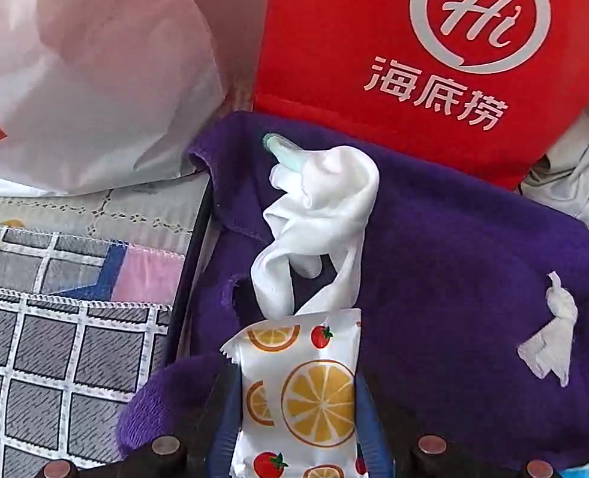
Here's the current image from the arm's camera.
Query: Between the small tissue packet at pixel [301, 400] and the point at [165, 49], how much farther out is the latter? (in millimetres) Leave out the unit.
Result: 59
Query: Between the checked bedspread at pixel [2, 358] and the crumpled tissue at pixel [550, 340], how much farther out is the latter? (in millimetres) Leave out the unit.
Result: 68
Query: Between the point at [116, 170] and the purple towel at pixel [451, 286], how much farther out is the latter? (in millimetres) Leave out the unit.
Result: 40
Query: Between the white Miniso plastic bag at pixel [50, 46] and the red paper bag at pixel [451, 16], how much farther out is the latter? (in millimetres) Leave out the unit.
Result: 59
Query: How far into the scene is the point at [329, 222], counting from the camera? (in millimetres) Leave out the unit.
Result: 172
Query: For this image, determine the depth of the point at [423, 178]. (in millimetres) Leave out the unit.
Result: 254
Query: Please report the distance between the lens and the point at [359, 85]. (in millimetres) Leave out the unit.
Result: 214
